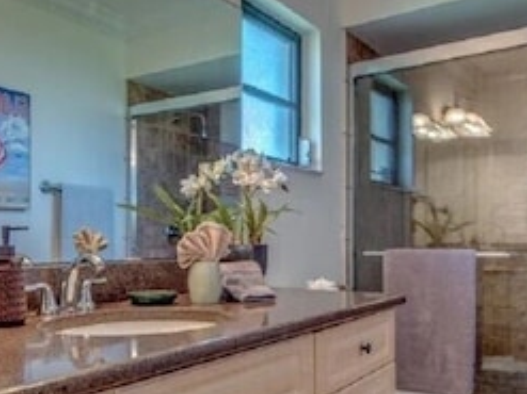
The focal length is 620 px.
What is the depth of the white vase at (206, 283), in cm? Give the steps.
Opposite edges: (204, 260), (204, 305)
Actual span ≈ 12.2 cm
Span in the image = 305 - 260 = 45 px
Depth = focal length × actual span / span in the image = 620 × 12.2 / 45 = 168.1 cm
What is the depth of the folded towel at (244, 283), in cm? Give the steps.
Opposite edges: (222, 291), (275, 291)
Actual span ≈ 14.9 cm
Span in the image = 275 - 222 = 53 px
Depth = focal length × actual span / span in the image = 620 × 14.9 / 53 = 174.3 cm
